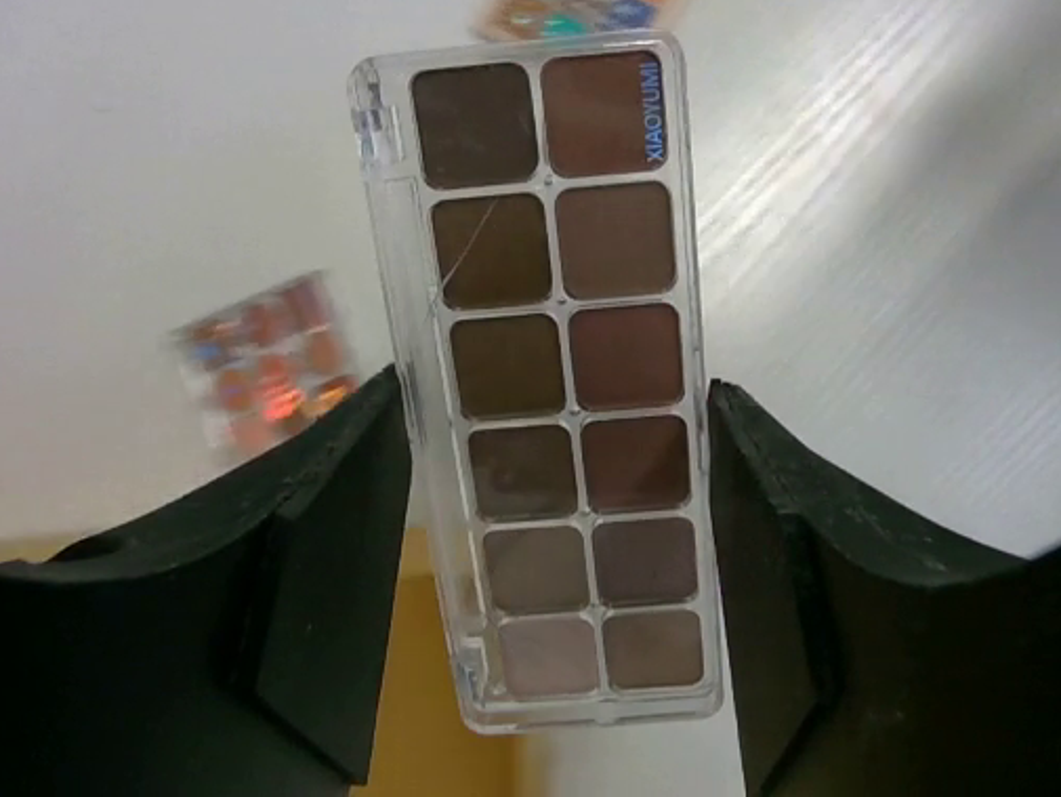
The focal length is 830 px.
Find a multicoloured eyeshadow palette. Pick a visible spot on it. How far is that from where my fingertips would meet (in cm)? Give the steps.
Where the fingertips would meet: at (564, 396), depth ≈ 14.9 cm
Multicoloured eyeshadow palette: at (265, 360), depth ≈ 34.5 cm
Forward = object depth − fingertip depth = 34.5 − 14.9 = 19.6 cm
Right of the fingertips ≈ -13.5 cm
Down from the fingertips ≈ 1.0 cm
Distance = √(forward² + right² + down²) = √(19.6² + (-13.5)² + 1.0²) = 23.8 cm
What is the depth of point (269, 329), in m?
0.345
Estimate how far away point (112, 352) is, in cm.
35.1
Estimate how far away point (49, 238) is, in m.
0.353
